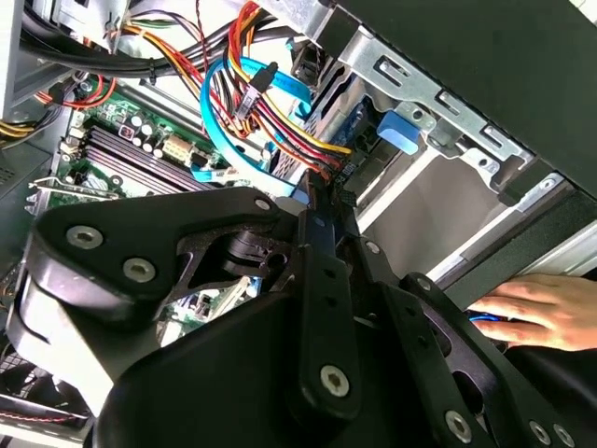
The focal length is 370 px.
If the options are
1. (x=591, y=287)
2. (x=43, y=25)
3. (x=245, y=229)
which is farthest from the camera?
(x=591, y=287)

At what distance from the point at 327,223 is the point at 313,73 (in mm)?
153

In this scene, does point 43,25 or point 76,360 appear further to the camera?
point 43,25

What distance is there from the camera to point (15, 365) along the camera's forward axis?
1.091 feet

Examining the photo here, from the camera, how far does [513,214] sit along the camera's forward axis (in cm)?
15.5

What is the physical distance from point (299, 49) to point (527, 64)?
17.0 cm

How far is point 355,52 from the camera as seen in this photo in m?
0.12

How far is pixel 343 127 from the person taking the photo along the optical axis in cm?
15.6

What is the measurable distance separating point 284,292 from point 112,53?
0.21 m

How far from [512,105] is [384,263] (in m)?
0.07

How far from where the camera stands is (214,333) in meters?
0.07

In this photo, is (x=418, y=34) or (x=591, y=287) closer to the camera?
(x=418, y=34)

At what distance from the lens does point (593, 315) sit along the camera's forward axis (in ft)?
1.19

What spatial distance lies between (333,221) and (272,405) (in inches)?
3.29

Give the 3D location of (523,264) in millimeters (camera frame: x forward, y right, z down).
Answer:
(164, 102, 19)

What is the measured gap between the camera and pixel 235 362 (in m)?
0.07

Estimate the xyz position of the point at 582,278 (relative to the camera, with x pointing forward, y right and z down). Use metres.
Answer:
(0.396, 0.310, 0.061)

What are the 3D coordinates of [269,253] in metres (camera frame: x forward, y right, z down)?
(0.114, -0.009, 0.010)

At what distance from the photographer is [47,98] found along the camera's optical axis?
25.1 centimetres

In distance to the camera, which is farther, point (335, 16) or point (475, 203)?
point (475, 203)

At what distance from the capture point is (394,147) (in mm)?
155

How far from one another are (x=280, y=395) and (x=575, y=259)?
441mm

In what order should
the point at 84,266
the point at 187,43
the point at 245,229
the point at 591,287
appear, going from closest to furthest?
the point at 84,266 → the point at 245,229 → the point at 187,43 → the point at 591,287
